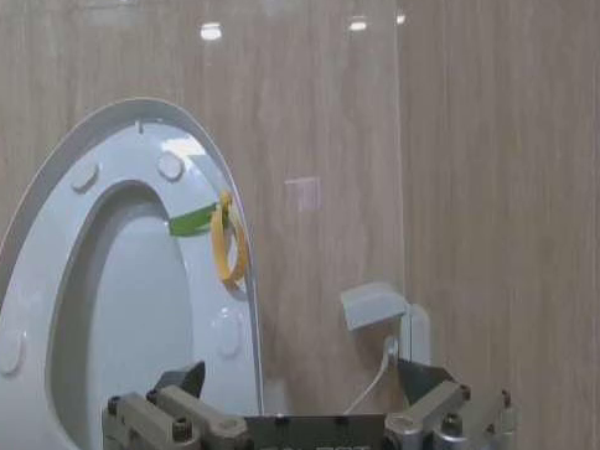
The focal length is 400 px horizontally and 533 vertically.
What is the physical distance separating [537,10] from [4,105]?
3.252ft

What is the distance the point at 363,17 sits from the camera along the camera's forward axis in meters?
0.886

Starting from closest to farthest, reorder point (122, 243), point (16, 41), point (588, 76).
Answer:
1. point (588, 76)
2. point (122, 243)
3. point (16, 41)

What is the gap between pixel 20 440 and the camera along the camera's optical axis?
50.5 centimetres

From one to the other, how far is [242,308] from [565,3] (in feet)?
1.385

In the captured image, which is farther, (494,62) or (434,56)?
(434,56)

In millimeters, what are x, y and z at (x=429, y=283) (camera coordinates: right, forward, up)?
(243, 747, -82)

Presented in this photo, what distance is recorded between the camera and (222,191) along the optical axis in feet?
1.878

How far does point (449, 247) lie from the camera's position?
0.662 meters

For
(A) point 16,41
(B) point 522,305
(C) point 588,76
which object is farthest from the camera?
(A) point 16,41

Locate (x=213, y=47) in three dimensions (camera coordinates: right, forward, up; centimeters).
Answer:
(-18.7, 87.8, 28.9)

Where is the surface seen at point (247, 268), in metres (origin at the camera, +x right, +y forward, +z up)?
(-0.068, 0.518, -0.043)

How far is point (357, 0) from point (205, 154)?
482 millimetres

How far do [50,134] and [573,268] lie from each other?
94.9 centimetres

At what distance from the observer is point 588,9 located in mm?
362

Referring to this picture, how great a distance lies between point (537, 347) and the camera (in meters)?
0.430

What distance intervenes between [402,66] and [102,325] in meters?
0.702

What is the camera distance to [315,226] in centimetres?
87.0

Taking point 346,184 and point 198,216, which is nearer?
point 198,216

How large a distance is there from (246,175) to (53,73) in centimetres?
45.2

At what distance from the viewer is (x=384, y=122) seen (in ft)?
2.879

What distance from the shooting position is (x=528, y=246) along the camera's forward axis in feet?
1.464

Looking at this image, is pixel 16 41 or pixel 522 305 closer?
pixel 522 305
